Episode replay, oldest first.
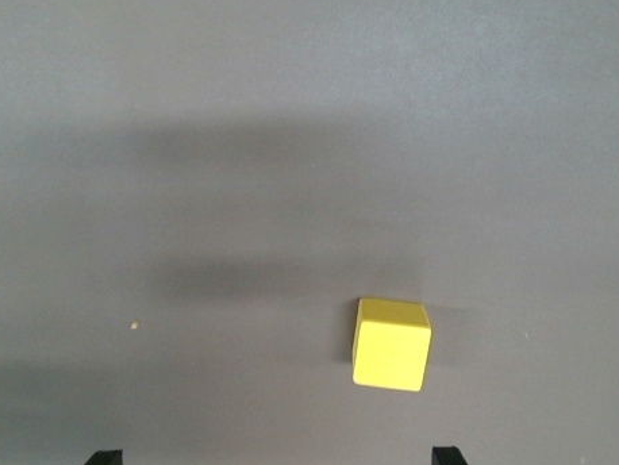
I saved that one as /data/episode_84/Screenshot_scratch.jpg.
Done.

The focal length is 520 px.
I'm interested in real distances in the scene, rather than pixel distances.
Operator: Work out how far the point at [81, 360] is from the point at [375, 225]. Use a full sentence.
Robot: The straight-line distance between the point at [81, 360] and the point at [375, 225] is 272 mm.
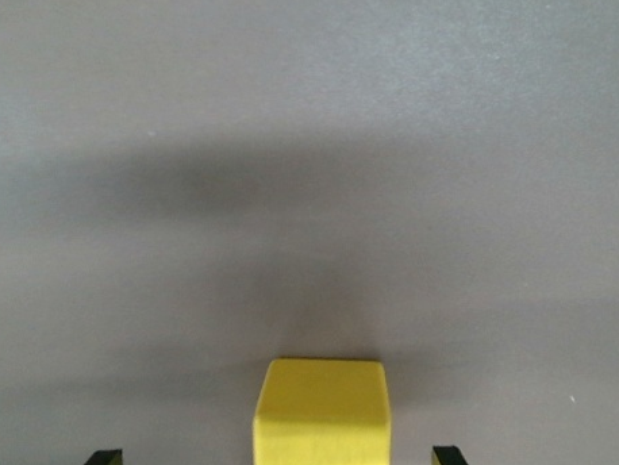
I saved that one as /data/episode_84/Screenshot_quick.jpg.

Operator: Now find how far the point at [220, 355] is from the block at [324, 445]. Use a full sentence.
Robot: Going straight from the block at [324, 445] to the point at [220, 355] covers 67 mm.
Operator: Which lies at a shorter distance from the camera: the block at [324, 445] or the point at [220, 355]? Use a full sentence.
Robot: Of the block at [324, 445] and the point at [220, 355], nearest the camera position is the block at [324, 445].
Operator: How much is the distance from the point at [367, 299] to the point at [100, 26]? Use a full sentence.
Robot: Between the point at [367, 299] and the point at [100, 26], the distance is 150 mm.
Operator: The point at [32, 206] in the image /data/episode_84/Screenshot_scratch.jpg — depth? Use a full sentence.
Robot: From where the picture was taken, the point at [32, 206] in the image /data/episode_84/Screenshot_scratch.jpg is about 407 mm away.
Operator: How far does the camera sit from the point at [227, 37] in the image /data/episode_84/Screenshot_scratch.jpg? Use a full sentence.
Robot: The point at [227, 37] in the image /data/episode_84/Screenshot_scratch.jpg sits 369 mm from the camera.
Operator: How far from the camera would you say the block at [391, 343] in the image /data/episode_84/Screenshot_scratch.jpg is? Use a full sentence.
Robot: The depth of the block at [391, 343] in the image /data/episode_84/Screenshot_scratch.jpg is 366 mm.
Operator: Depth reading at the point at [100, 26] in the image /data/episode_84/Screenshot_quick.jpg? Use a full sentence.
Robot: Seen from the camera, the point at [100, 26] in the image /data/episode_84/Screenshot_quick.jpg lies at a depth of 204 mm.
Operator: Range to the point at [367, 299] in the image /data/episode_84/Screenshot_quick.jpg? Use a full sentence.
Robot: The depth of the point at [367, 299] in the image /data/episode_84/Screenshot_quick.jpg is 221 mm.
